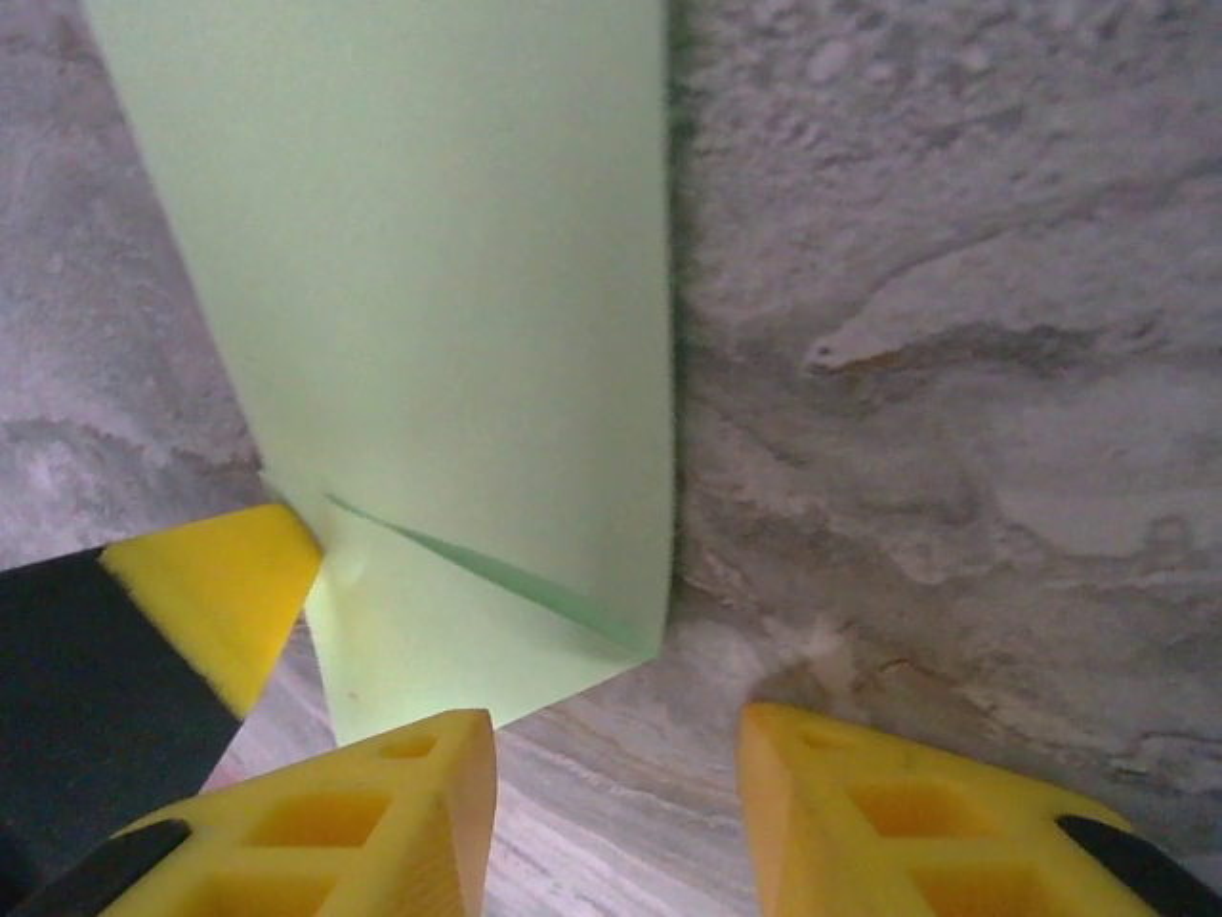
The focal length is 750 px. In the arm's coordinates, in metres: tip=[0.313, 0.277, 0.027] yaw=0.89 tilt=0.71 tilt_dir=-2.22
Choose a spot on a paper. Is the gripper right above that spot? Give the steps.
Paper: at (413, 190)
Spot straight below the gripper: (669, 697)
Gap right in the picture ≈ -0.035 m
Gap up in the picture ≈ 0.063 m
Picture right, in the arm's axes = (cos(yaw), sin(yaw)) = (cos(0.89), sin(0.89)) = (0.629, 0.777)
Picture up, in the arm's axes = (-sin(yaw), cos(yaw)) = (-0.777, 0.629)
Move = gap right × picture right + gap up × picture up = -0.035 × (0.629, 0.777) + 0.063 × (-0.777, 0.629) = (-0.071, 0.012) m
Goal = tip + move = (0.313, 0.277) + (-0.071, 0.012) = (0.242, 0.289) m
Distance to move = √((-0.071)² + 0.012²) = 0.072 m
Lined up (within 0.02 m)? 0.072 ≥ 0.02, so no
